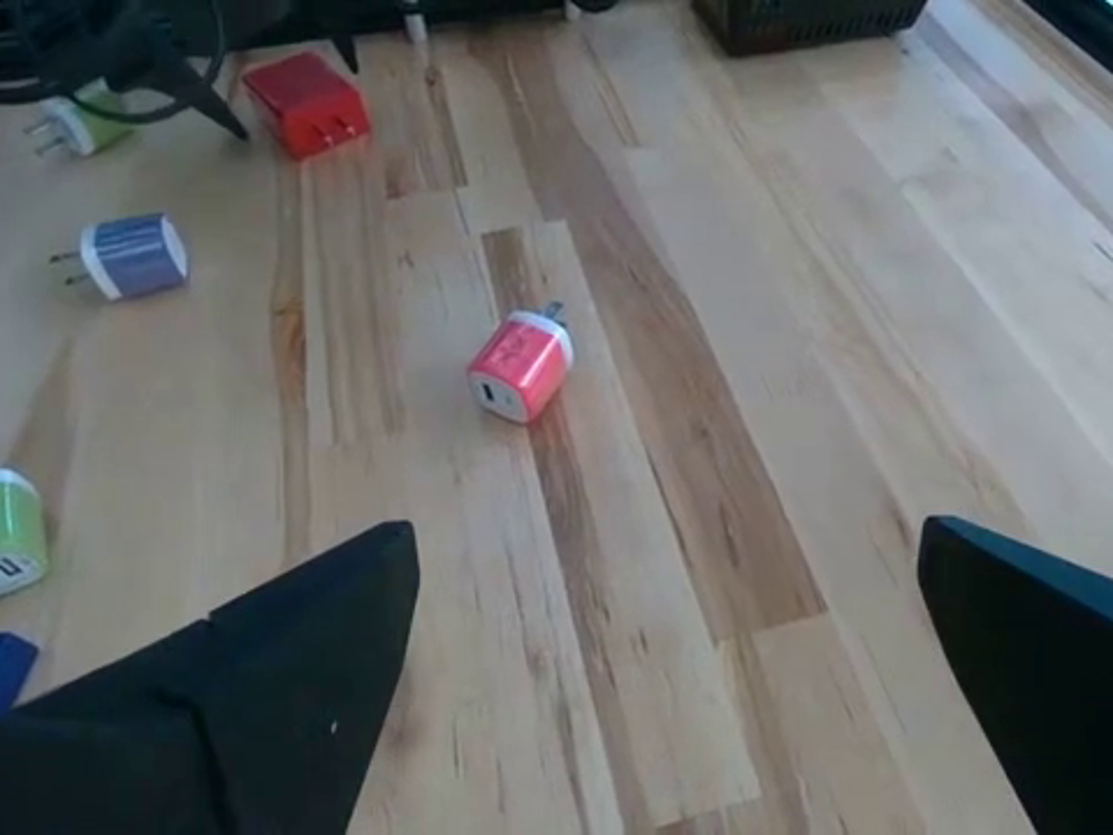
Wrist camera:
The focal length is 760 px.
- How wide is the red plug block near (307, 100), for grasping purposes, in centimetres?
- 5.0 cm
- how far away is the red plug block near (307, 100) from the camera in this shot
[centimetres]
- 40.4 cm
